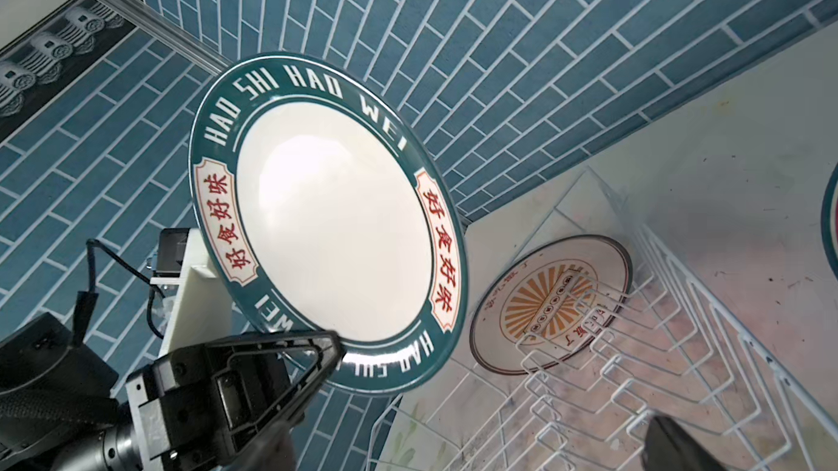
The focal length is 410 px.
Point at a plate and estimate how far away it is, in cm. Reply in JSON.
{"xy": [323, 199], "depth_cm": 25.1}
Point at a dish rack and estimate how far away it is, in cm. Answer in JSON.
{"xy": [509, 465], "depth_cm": 48.5}
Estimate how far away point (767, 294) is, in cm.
33.3
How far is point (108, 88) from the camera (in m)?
0.796
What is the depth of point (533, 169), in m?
0.827
